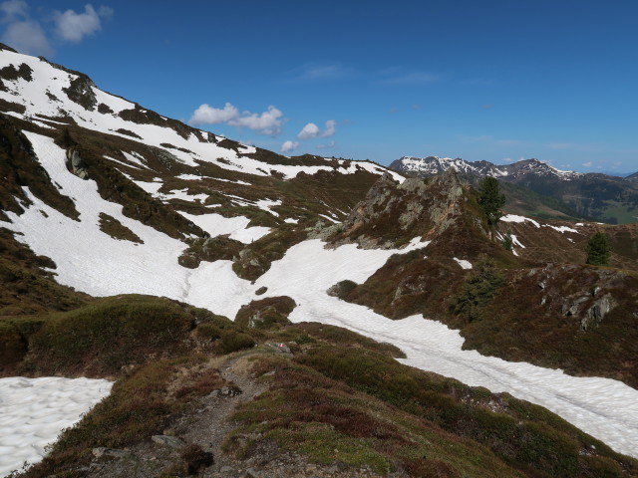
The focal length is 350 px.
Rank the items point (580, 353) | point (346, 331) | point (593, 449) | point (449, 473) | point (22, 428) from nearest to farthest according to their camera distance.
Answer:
point (449, 473) < point (22, 428) < point (593, 449) < point (580, 353) < point (346, 331)

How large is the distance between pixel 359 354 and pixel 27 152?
3246 inches

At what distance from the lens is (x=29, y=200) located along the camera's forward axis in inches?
2359

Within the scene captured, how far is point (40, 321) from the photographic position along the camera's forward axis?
819 inches

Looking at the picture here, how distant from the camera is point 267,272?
71.8 meters

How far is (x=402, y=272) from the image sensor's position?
52.2m

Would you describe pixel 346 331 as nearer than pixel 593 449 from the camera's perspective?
No

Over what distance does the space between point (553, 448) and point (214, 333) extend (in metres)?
20.3

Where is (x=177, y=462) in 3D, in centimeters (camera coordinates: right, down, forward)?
(-425, 675, 1043)

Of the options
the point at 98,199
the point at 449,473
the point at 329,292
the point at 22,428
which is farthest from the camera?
the point at 98,199

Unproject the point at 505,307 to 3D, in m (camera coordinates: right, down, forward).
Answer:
(19.94, 7.28, 36.91)

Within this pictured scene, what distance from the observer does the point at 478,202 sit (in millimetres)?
68625

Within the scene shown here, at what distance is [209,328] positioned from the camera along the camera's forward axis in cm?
2381

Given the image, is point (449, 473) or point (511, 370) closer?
point (449, 473)

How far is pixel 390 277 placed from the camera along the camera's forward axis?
53000 millimetres

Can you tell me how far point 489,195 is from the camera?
7375 cm

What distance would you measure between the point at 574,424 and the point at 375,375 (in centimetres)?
1258

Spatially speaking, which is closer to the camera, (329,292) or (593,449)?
(593,449)

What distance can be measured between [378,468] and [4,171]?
78151 millimetres

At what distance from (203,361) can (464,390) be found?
1593cm

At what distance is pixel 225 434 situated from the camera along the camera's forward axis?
12469 millimetres

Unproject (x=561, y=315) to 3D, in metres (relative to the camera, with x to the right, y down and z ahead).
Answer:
(22.98, 7.22, 32.75)

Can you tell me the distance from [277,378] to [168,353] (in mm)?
8207
